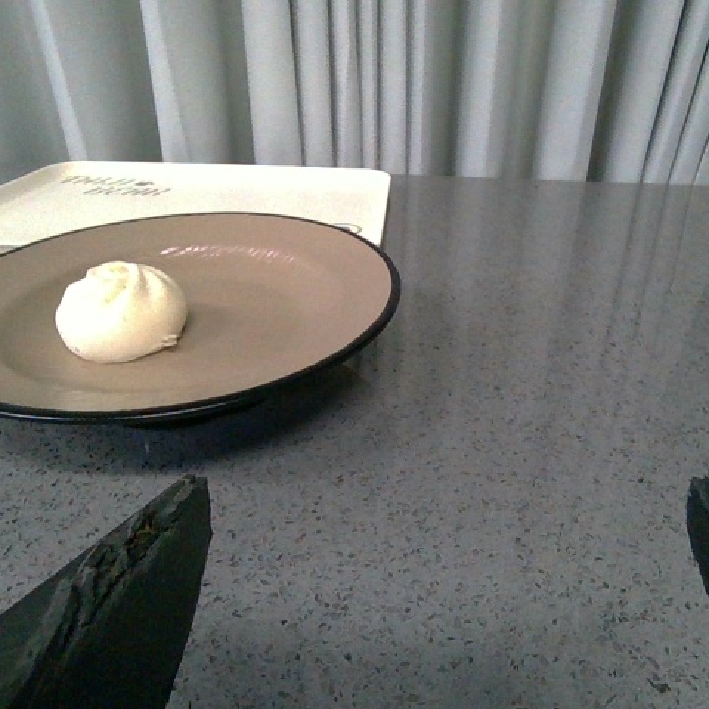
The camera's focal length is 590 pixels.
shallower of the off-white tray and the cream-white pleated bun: the cream-white pleated bun
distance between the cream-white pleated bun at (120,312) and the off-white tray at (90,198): 408 mm
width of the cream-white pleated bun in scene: 57 mm
